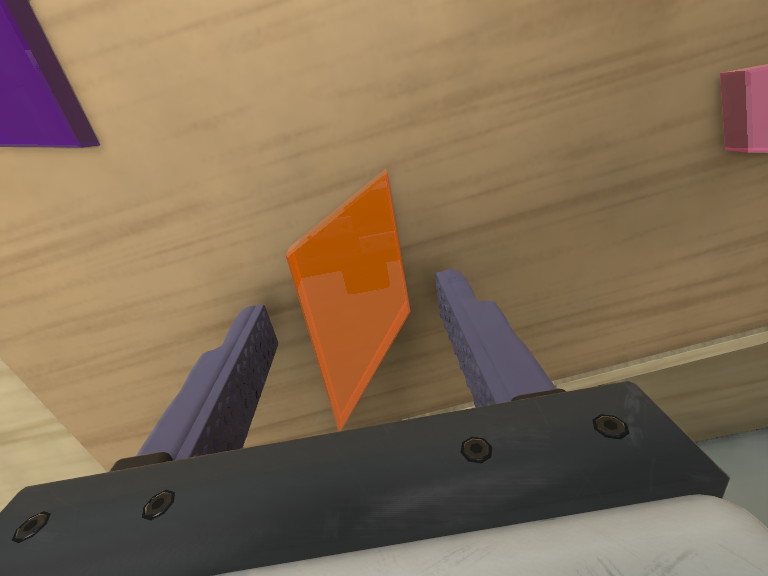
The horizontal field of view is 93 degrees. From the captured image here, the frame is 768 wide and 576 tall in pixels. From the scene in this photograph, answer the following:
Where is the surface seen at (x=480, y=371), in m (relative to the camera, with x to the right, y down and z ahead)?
(0.024, 0.021, 0.092)

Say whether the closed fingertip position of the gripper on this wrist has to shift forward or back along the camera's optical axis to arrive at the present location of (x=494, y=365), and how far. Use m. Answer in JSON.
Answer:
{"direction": "back", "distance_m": 0.061}

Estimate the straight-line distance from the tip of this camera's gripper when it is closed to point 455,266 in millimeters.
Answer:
51

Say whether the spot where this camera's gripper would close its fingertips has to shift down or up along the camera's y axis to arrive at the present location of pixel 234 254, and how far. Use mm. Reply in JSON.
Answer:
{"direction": "up", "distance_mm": 23}

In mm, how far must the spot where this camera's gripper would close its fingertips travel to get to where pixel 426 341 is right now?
50

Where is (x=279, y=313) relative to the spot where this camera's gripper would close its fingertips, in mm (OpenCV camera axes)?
(-37, 3, 21)

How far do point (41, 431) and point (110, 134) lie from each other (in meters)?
0.180

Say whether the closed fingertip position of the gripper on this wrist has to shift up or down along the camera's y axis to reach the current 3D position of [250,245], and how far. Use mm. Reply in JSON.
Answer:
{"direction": "up", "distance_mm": 27}

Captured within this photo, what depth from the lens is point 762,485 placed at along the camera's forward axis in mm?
216

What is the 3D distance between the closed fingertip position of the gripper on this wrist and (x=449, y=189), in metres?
0.063

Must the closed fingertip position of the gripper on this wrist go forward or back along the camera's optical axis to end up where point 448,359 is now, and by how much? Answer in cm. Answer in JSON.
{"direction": "forward", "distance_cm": 3.8}

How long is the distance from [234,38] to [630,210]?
0.171m

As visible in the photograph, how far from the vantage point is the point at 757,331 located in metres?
0.191

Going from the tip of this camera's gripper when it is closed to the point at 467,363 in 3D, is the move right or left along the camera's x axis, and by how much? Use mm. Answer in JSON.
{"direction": "right", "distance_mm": 36}

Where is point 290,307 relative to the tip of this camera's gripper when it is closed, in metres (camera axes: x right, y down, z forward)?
(-0.032, 0.000, 0.020)

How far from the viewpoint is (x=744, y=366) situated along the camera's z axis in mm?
217

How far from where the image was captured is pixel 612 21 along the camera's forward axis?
13.0 centimetres

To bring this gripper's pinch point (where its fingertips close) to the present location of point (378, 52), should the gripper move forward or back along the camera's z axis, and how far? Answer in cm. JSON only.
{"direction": "back", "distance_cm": 2.2}

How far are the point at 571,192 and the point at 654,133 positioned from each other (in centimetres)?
3.7

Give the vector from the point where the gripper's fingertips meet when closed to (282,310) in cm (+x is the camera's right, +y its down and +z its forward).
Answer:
(-3.5, 0.2, 2.0)
